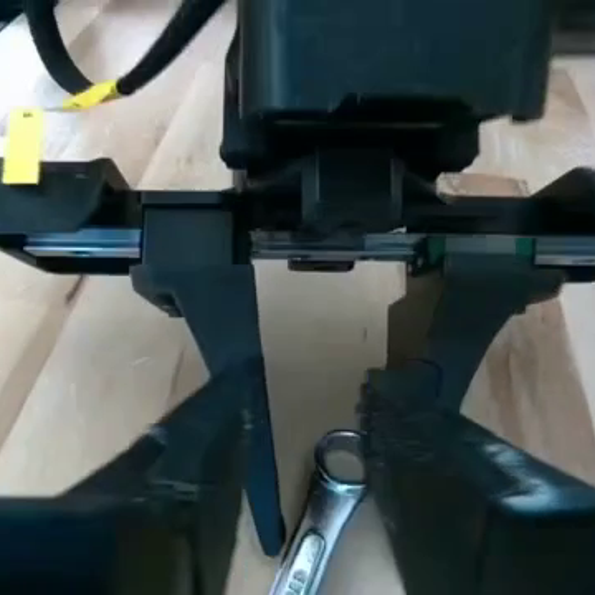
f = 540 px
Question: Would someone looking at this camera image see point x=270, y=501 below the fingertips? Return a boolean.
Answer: true

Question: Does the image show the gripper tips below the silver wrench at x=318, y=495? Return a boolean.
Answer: false

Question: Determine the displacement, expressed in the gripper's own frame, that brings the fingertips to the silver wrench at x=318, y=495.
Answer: right 0.3 in / down 1.9 in / forward 1.0 in

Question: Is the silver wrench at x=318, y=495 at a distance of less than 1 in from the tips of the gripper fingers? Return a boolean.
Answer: false

